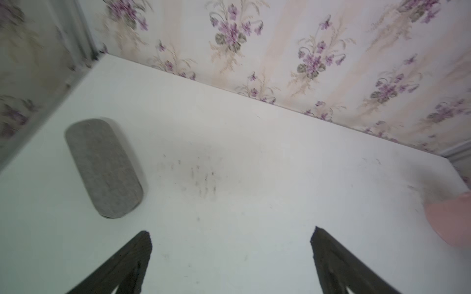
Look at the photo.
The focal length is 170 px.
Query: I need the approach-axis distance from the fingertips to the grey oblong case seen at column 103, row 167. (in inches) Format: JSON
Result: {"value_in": 5.7}
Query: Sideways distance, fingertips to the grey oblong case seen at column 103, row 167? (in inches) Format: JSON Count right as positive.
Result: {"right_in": -7.7}
